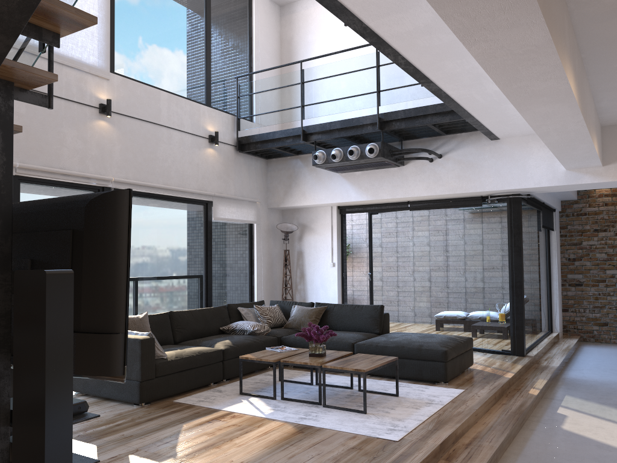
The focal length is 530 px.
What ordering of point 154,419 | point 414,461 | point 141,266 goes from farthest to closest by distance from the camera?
1. point 141,266
2. point 154,419
3. point 414,461

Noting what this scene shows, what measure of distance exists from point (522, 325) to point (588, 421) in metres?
2.12

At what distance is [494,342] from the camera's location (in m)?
7.01

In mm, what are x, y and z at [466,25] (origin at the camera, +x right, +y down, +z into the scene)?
(673, -917, 2283)

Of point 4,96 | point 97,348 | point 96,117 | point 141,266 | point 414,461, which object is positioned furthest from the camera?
point 141,266

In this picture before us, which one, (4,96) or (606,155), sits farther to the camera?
(606,155)

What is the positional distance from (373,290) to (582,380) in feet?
10.8

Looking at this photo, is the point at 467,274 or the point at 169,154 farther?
the point at 467,274

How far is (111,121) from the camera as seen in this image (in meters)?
5.80

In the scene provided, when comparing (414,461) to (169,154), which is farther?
(169,154)

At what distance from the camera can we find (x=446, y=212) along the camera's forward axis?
24.9 ft

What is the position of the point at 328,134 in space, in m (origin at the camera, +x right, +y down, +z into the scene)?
(0.25, -1.36, 6.90)

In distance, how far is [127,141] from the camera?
599cm

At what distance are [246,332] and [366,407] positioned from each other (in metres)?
2.29

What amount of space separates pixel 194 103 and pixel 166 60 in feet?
2.04

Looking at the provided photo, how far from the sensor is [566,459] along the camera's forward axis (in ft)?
12.4

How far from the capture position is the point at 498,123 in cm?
570

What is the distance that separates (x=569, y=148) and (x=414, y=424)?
2.86m

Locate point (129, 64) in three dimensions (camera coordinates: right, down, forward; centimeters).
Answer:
(-205, -201, 612)

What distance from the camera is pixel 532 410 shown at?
16.3ft

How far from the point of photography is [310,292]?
27.0ft

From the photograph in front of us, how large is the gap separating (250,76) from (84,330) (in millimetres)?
6572

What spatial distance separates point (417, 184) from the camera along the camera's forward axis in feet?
22.8
